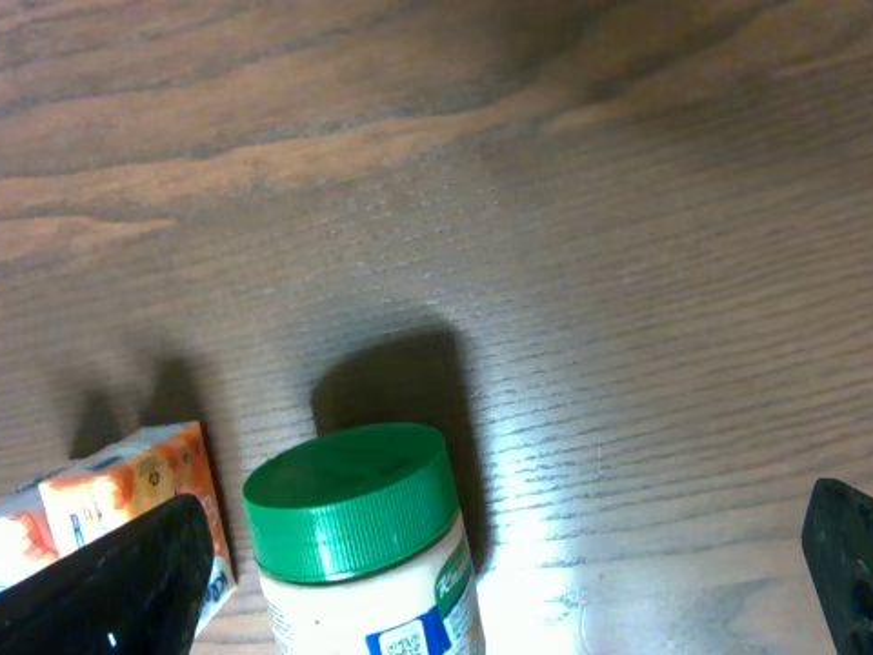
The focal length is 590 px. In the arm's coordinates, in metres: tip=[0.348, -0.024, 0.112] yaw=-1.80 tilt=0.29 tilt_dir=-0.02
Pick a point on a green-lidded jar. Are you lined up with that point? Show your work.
Green-lidded jar: at (351, 503)
Spot straight below the gripper: (517, 372)
Offset right in the image ≈ -0.042 m
Offset up in the image ≈ -0.022 m
Image right, in the arm's axes = (cos(yaw), sin(yaw)) = (cos(-1.80), sin(-1.80)) = (-0.227, -0.974)
Image up, in the arm's axes = (-sin(yaw), cos(yaw)) = (0.974, -0.227)
Move = offset right · image right + offset up · image up = -0.042 · (-0.227, -0.974) + (-0.022) · (0.974, -0.227) = (-0.012, 0.046) m
New position = tip + move = (0.348, -0.024) + (-0.012, 0.046) = (0.336, 0.022) m
Length of the move = √((-0.012)² + 0.046²) = 0.048 m
Lined up (within 0.02 m)? 0.048 ≥ 0.02, so no
